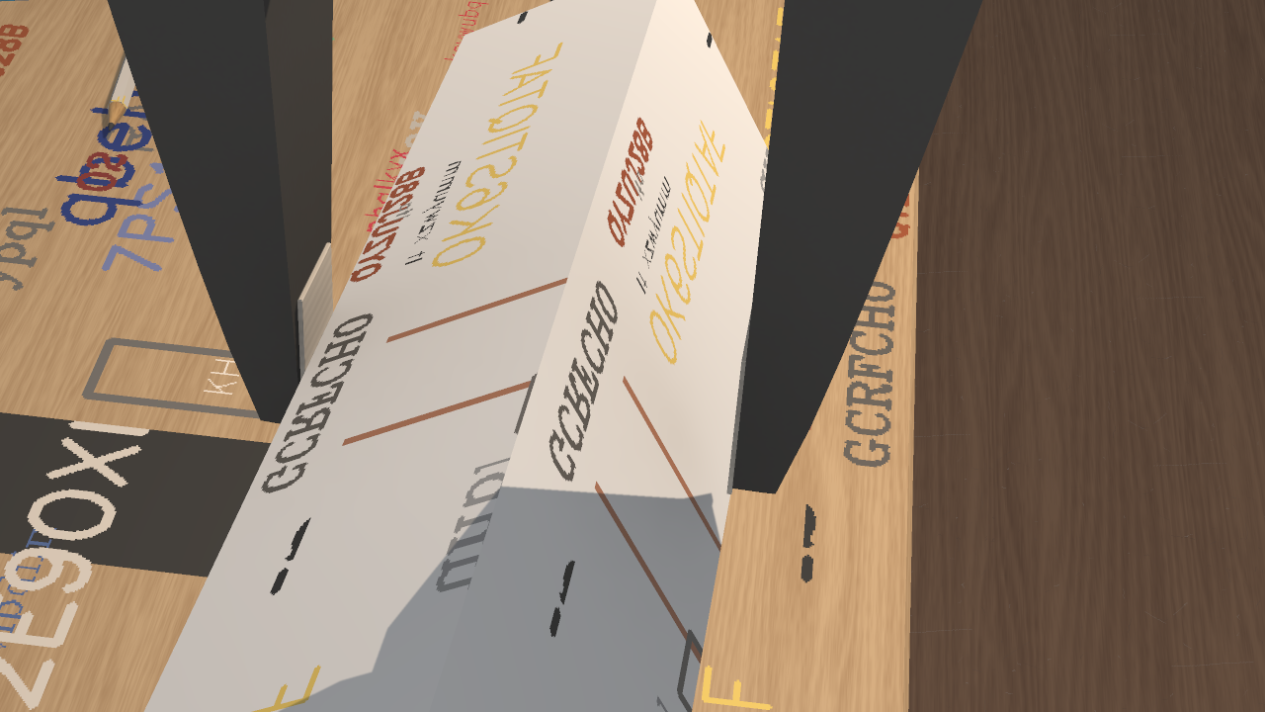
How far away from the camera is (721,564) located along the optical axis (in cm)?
72.9

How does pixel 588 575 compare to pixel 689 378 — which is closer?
pixel 588 575

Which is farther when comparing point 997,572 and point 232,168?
point 997,572

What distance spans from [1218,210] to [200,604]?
6.272 ft

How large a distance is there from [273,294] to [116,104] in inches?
25.92

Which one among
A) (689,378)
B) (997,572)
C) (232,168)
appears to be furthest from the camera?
(997,572)

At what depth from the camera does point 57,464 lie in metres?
0.749

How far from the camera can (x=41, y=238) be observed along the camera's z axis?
84.0cm

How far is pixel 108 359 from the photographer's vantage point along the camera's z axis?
790 mm

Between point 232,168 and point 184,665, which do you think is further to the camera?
point 232,168

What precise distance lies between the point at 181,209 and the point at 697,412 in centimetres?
7.7

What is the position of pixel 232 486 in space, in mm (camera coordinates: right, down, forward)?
(-142, 46, 745)

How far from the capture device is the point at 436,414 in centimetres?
25.1

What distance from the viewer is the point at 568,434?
0.823ft

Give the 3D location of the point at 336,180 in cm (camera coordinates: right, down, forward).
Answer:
(-12.4, -7.3, 87.6)

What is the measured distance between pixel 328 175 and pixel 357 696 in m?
0.090

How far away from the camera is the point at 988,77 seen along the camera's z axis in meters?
2.187

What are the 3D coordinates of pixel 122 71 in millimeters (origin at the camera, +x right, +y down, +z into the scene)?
(-222, -124, 911)

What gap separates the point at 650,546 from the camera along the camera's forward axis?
10.38 inches

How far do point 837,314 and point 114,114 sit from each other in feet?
2.260

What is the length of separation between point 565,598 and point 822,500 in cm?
52.2

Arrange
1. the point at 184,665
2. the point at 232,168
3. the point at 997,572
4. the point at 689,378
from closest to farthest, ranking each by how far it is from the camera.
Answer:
1. the point at 184,665
2. the point at 232,168
3. the point at 689,378
4. the point at 997,572

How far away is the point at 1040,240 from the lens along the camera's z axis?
199.3 cm
